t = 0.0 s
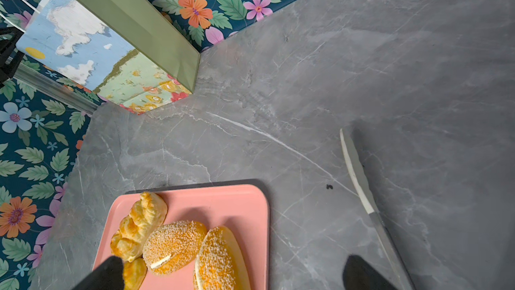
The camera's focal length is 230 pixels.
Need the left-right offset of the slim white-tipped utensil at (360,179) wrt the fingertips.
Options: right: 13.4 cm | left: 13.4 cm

right: 13.4 cm

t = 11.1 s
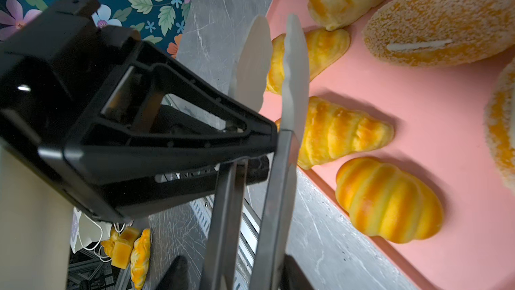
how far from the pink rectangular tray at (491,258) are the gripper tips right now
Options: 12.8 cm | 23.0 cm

23.0 cm

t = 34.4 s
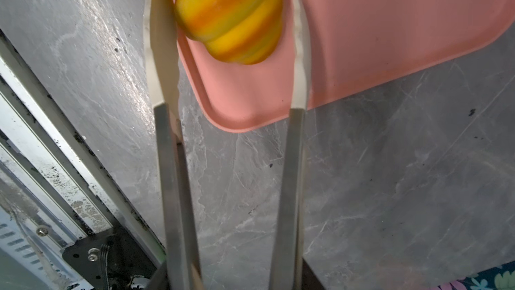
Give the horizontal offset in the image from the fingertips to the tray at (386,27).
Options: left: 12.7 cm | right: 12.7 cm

right: 12.7 cm

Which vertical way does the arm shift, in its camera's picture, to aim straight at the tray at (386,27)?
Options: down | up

up

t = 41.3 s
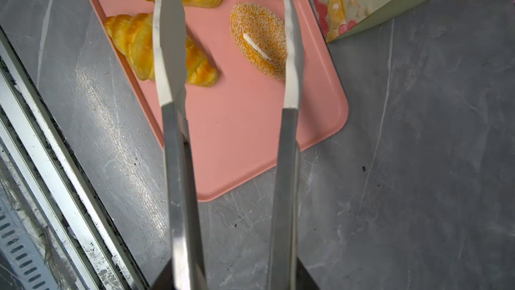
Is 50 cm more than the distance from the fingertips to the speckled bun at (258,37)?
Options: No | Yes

Yes

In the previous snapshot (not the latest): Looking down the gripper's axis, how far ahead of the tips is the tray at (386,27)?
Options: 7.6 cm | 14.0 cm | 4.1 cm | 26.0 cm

14.0 cm

